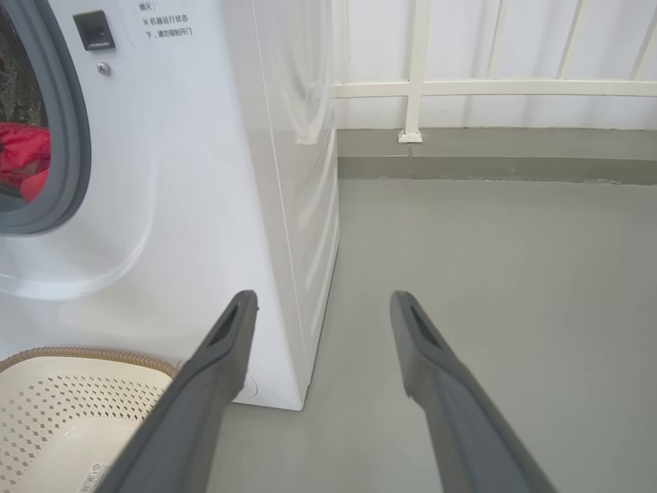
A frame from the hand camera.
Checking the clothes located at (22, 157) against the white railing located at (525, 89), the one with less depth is the clothes.
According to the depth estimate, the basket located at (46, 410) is 436 mm from the camera.
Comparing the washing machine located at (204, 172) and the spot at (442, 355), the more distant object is the washing machine located at (204, 172).
